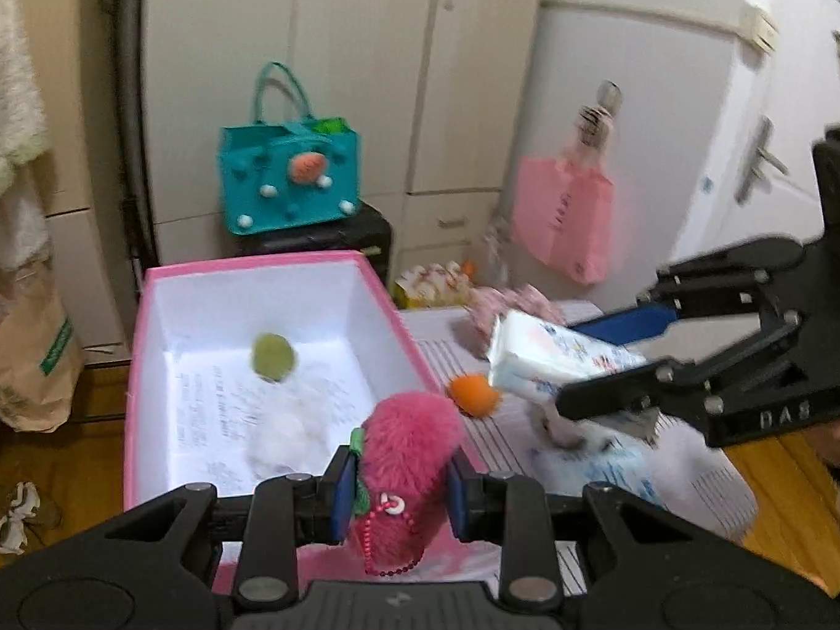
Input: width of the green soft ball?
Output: I'd put it at 4.1cm.
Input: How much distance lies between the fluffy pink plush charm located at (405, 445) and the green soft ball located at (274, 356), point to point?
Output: The distance is about 30.9cm.
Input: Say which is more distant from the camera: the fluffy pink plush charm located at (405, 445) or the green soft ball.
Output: It's the green soft ball.
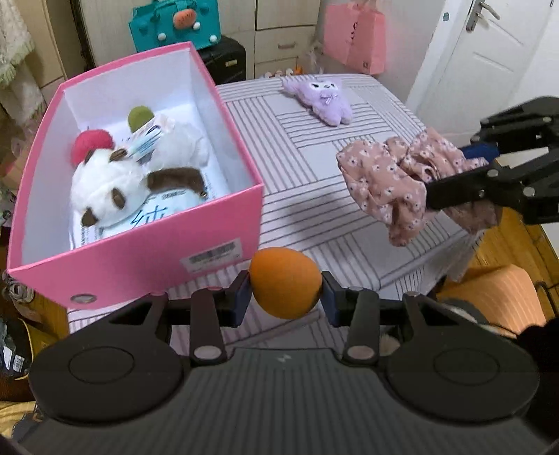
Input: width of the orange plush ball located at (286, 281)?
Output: I'd put it at 4.0cm.
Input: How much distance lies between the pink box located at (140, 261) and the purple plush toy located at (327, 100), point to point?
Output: The distance is about 32.9cm.
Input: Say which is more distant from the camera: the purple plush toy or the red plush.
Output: It's the purple plush toy.
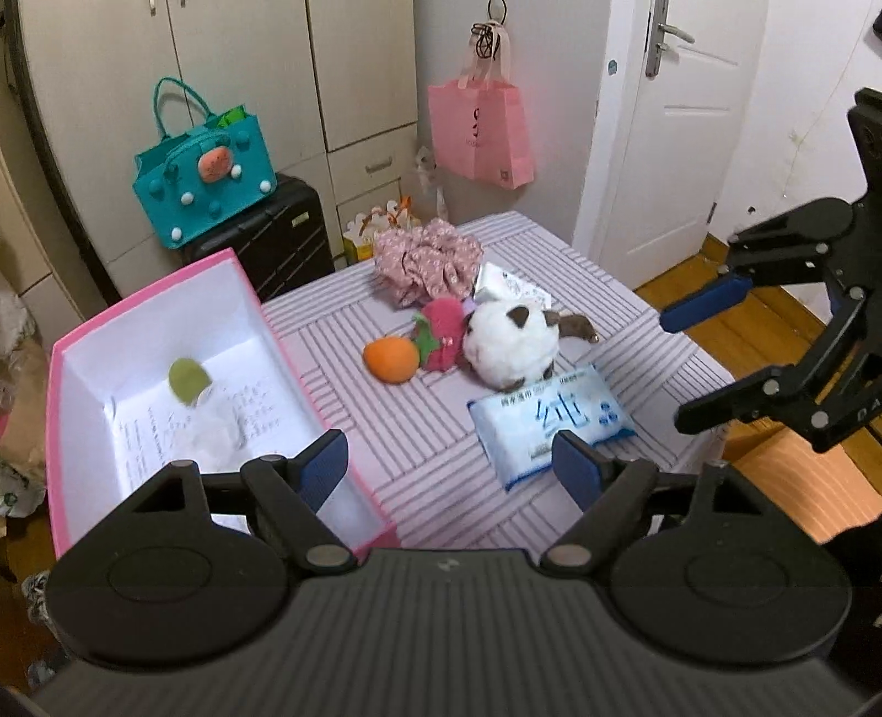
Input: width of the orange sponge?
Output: I'd put it at 4.5cm.
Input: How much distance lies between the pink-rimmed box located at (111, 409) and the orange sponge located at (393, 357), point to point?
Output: The distance is about 30.1cm.
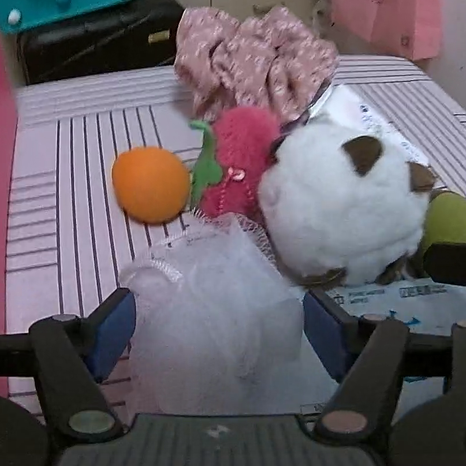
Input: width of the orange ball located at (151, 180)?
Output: I'd put it at 4.1cm.
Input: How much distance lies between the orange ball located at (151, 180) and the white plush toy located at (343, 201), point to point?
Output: The distance is about 10.0cm.
